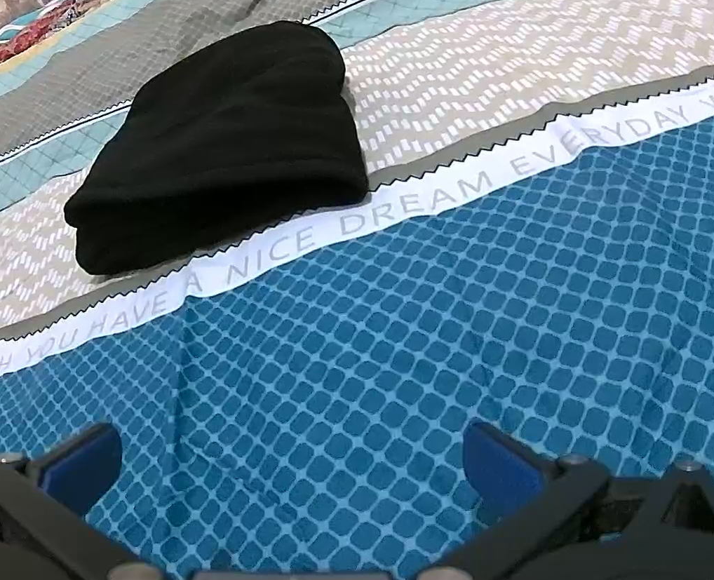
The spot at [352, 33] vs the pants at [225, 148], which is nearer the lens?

pants at [225, 148]

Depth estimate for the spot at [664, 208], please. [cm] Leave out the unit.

23.1

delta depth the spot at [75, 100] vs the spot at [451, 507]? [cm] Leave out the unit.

43.4

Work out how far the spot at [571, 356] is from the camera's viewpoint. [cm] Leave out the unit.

19.9

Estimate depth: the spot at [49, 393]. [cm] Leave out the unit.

29.0

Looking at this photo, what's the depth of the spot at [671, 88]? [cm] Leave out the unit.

29.5

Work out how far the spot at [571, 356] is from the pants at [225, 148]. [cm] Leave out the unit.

23.7

